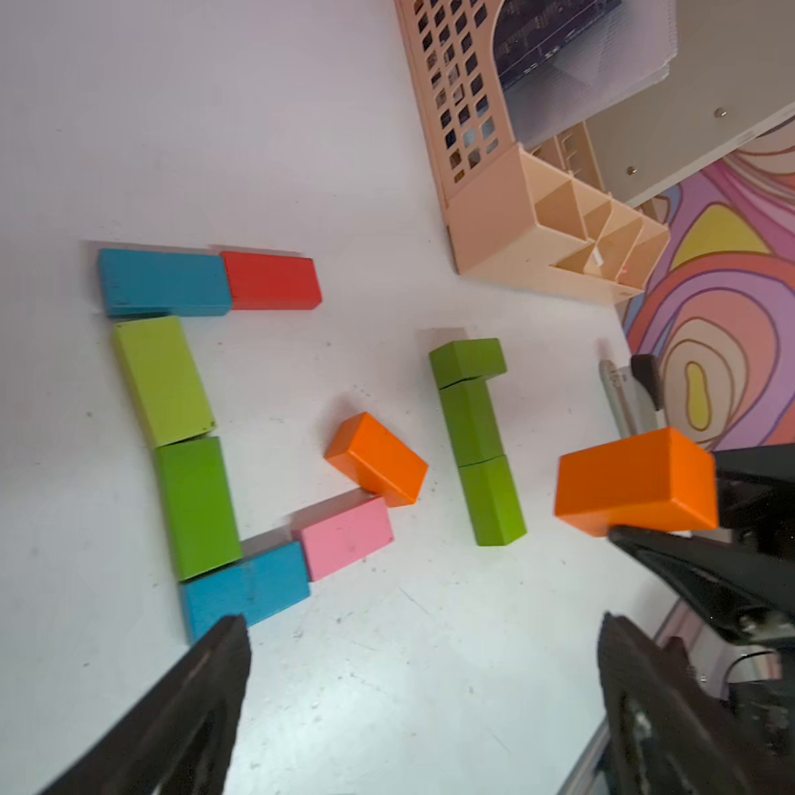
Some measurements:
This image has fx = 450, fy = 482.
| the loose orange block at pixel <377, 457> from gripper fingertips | 18.5cm |
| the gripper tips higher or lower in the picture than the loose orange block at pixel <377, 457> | lower |
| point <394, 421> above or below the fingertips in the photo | above |
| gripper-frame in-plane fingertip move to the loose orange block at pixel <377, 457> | 2.6cm to the left, 7.2cm down |
